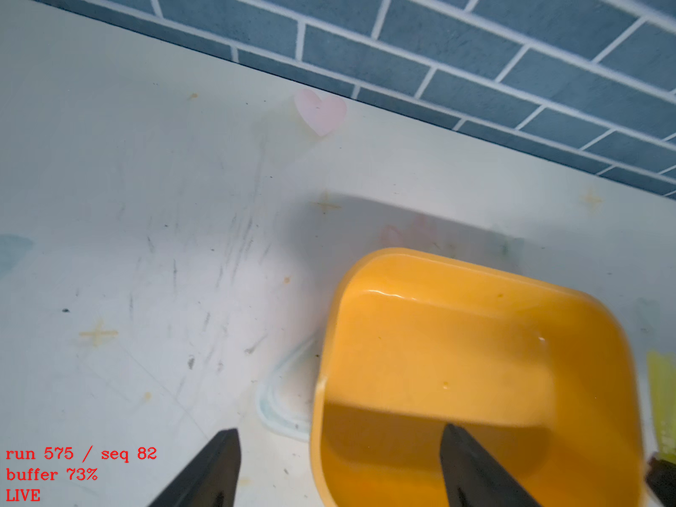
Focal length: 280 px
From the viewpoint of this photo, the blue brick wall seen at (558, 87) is 11.5 inches away.
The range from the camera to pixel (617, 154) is 13.9 inches.
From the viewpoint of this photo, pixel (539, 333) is 11.2 inches away.
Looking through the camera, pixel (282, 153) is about 10.9 inches away.
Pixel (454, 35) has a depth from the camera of 10.3 inches.
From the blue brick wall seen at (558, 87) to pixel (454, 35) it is 4.9 inches.
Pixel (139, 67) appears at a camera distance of 10.5 inches.
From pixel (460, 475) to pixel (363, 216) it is 8.8 inches.
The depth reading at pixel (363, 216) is 10.9 inches.
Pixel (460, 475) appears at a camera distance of 2.9 inches.
